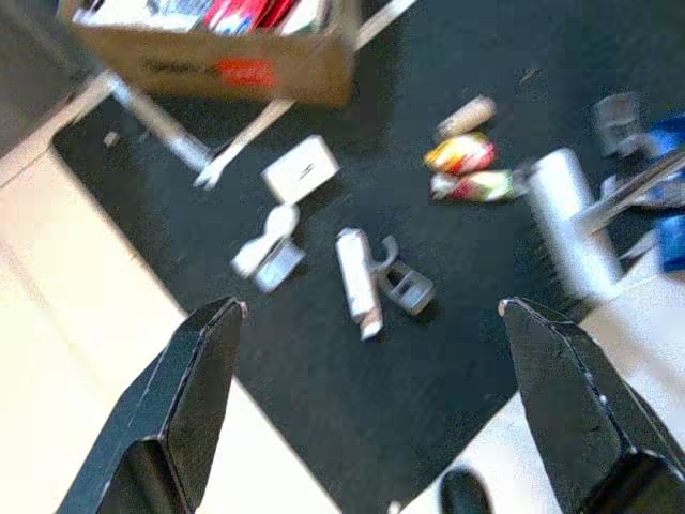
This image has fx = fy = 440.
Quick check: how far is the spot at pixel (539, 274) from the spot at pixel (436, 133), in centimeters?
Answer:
29.6
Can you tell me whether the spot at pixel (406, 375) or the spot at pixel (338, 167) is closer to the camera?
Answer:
spot at pixel (406, 375)
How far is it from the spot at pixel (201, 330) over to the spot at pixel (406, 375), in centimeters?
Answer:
61.2
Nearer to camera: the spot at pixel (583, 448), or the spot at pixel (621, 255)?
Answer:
spot at pixel (583, 448)
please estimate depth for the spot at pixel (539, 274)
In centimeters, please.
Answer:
67.6
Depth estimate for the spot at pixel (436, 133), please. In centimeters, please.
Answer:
75.6
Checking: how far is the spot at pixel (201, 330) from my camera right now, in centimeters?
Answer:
8.7
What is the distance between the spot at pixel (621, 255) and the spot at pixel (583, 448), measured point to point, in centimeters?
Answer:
72.4
